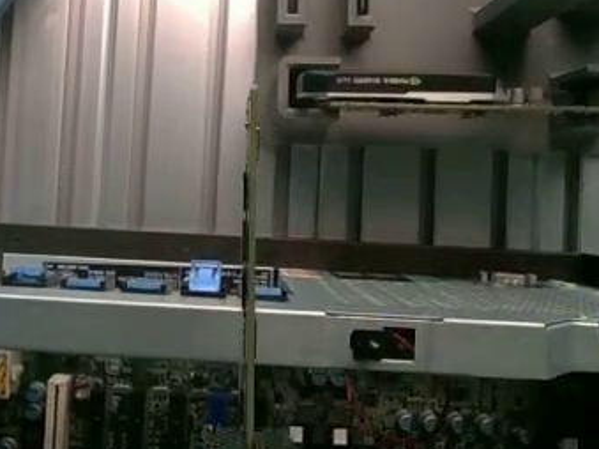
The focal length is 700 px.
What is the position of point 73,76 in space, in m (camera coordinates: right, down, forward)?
(-0.124, -0.081, 0.368)

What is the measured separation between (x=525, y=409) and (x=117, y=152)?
25.2cm

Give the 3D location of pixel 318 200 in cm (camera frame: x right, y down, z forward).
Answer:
(1.0, -1.3, 38.6)

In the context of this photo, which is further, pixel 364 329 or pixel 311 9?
pixel 311 9

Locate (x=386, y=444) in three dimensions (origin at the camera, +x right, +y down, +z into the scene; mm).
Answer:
(43, 113, 371)

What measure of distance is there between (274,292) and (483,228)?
19.2 cm

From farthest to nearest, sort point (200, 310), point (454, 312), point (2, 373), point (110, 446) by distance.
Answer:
point (110, 446) > point (2, 373) > point (454, 312) > point (200, 310)

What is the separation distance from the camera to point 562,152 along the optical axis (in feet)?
1.315

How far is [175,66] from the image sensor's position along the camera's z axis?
37.4 cm

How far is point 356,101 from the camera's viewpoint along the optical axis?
307mm

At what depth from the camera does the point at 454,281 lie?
1.144 feet

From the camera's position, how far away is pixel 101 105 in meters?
0.370

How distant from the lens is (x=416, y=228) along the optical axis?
392 millimetres

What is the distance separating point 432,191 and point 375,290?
12.0 centimetres

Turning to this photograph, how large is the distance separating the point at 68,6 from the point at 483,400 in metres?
0.306

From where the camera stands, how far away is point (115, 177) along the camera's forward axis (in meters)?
0.371

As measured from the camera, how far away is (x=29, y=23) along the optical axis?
36.6 centimetres

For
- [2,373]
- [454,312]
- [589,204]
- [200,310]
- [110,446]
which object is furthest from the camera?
[589,204]

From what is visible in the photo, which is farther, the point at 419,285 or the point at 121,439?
the point at 121,439

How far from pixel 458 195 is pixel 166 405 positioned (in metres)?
0.193

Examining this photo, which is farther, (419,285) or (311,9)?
(311,9)

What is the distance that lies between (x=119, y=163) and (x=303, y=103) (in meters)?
0.108

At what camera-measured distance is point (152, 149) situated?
0.373 metres
